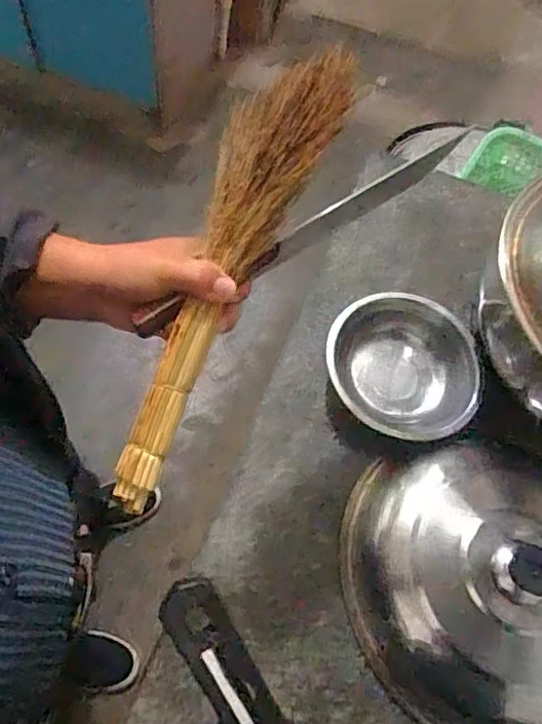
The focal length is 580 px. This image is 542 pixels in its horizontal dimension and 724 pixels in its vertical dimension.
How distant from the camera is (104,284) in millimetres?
408

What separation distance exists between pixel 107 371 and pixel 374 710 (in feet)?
3.132

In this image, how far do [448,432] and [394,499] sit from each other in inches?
3.82

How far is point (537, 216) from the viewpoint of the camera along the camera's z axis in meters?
0.611

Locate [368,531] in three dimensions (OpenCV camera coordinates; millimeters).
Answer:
(103, 182, 680)

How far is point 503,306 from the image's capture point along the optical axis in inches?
27.55

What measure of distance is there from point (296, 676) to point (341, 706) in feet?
0.159

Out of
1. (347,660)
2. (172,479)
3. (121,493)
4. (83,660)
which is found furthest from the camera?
(172,479)

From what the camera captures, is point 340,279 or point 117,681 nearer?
point 340,279

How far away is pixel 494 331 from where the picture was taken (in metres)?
0.689

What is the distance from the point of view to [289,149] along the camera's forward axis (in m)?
0.405

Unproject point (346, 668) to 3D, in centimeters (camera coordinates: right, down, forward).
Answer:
(7.1, 29.9, 62.9)

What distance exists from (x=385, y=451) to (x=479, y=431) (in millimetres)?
105

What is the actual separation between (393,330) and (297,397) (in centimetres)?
15.5

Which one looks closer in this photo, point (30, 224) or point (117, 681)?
point (30, 224)

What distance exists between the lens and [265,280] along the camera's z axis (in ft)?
4.973

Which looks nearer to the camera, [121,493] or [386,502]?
[121,493]

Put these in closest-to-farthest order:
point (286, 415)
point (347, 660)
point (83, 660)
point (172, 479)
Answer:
1. point (347, 660)
2. point (286, 415)
3. point (83, 660)
4. point (172, 479)

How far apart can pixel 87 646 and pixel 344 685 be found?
2.431 ft

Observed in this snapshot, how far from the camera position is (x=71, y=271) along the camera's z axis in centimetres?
40.9

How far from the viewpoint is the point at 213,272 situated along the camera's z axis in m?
0.385

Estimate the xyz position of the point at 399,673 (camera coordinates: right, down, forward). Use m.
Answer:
(0.123, 0.300, 0.626)

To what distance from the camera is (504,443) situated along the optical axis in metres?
0.676
